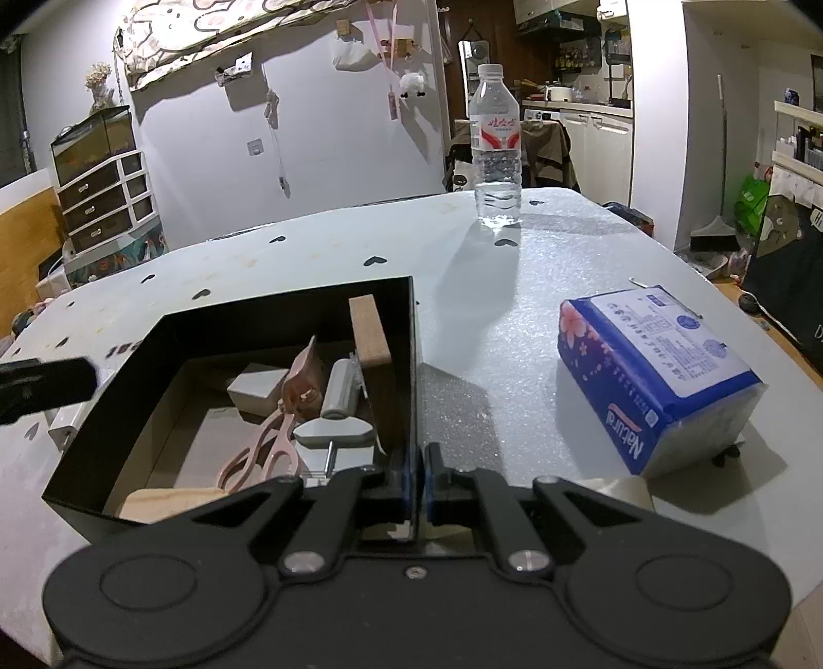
The translation of the wooden block at pixel (370,337) that puts it where the black cardboard box at pixel (112,456) is, in camera coordinates, is 16 centimetres to the left, 7 centimetres down and 2 centimetres back.
Left/right direction to push the blue tissue pack to the black cardboard box at pixel (112,456): left.
